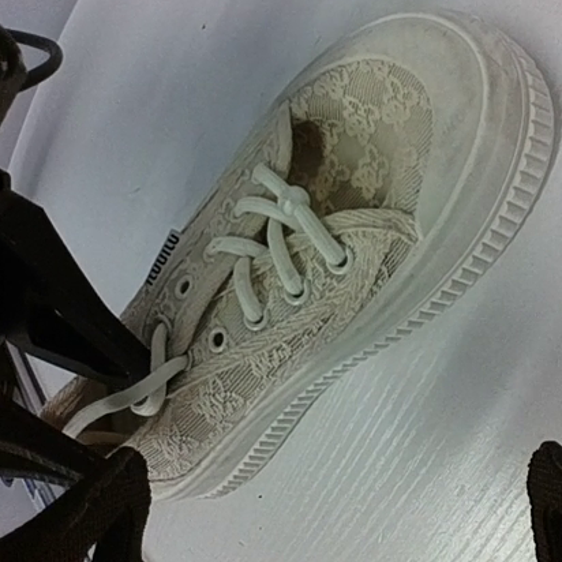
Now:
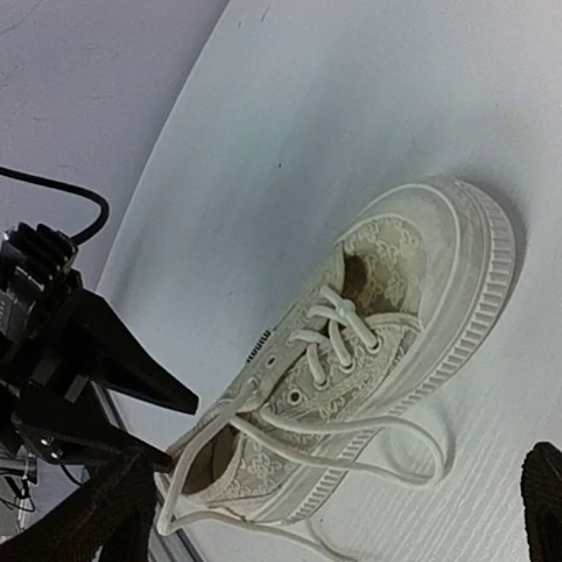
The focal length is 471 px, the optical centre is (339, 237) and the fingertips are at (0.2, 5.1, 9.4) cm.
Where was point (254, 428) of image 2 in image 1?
[161, 392]
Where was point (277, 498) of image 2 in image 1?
[194, 477]
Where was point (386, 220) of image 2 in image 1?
[362, 64]
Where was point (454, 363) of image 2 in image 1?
[456, 291]
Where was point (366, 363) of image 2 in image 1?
[325, 290]
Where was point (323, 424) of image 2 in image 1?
[257, 384]
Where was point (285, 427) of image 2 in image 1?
[203, 387]
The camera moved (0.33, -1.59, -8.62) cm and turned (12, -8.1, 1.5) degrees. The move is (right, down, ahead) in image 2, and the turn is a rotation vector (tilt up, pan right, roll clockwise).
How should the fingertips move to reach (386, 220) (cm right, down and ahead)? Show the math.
Match in image 1: (362, 64)
Lens distortion: too large to triangulate
Estimated depth ~ 23.5 cm
Right of the camera = (x - centre x) * depth / focal length = (386 - 339) * 23.5 / 471 = 2.3 cm
Down from the camera = (y - centre y) * depth / focal length = (220 - 237) * 23.5 / 471 = -0.8 cm
Offset = (right, down, depth) - fingertips = (2.3, -0.8, 23.5) - (0.2, 5.1, 9.4) = (2.1, -5.9, 14.1) cm
Between the fingers? no
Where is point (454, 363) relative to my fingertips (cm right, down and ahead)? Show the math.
Match in image 1: (456, 291)
Lens distortion: small
With the camera's turn undone = (456, 291) rotated by (-12, 8.1, -1.5) degrees = (541, 396)
Disparity in x = 541 - 454 = 87 px
Pixels from centre = 541 - 339 = 202 px
Depth = (focal length * move right - pixels from centre * move ahead) / disparity = (471 * 0.33 - 202 * (-8.62)) / 87 = (155.43 - (-1741.24)) / 87 = 1896.67 / 87 = 21.8 cm
Right of the camera ~ 5.6 cm
Down from the camera ~ 6.1 cm
Offset = (right, down, depth) - fingertips = (5.6, 6.1, 21.8) - (0.2, 5.1, 9.4) = (5.4, 1.0, 12.4) cm
Between the fingers? no
